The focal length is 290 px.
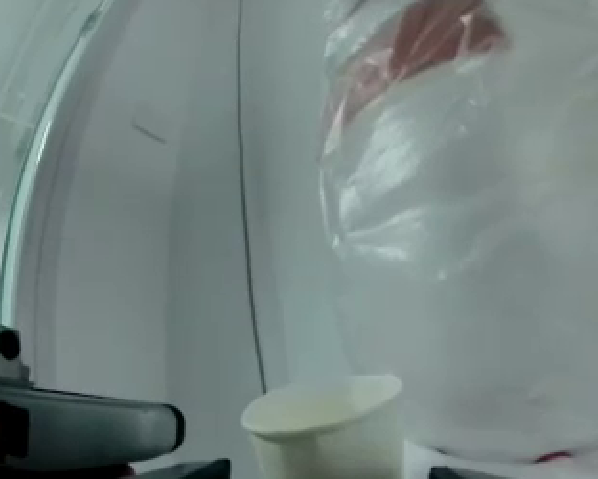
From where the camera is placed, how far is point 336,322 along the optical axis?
0.342m

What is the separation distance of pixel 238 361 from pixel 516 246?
42.3 centimetres

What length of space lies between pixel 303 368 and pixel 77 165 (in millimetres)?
562

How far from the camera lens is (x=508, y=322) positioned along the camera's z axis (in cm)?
8.9

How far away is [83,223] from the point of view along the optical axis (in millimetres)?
493

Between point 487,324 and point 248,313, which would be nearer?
point 487,324

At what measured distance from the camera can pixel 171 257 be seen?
60.5cm

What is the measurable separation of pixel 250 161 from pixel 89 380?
479 mm

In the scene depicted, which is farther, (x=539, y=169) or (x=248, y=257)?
(x=248, y=257)

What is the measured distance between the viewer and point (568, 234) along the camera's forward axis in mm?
78

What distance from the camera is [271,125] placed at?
519 mm

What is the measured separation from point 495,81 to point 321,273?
0.301 meters

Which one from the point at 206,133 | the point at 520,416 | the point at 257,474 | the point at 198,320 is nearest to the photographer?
the point at 520,416

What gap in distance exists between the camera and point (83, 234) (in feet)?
1.601

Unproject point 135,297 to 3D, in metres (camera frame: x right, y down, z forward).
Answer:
(-0.328, 0.102, 0.535)

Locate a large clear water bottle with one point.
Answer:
(535, 177)

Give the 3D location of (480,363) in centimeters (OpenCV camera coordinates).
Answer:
(7.4, 4.7, 9.6)

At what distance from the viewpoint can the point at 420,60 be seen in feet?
0.418

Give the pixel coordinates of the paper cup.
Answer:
(330, 464)
